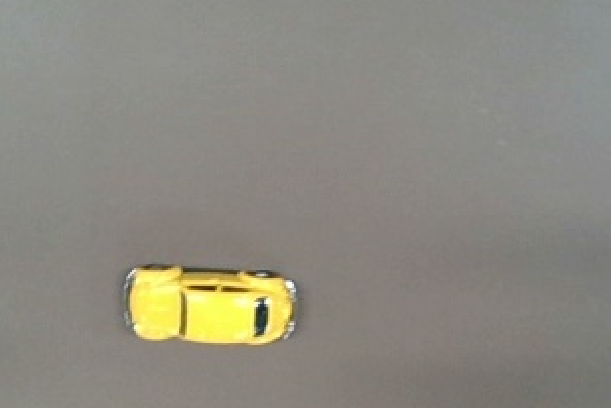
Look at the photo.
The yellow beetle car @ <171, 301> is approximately 0.048 m in width.
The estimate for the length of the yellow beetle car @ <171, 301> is 0.112 m.
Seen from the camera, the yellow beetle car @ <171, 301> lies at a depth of 0.498 m.
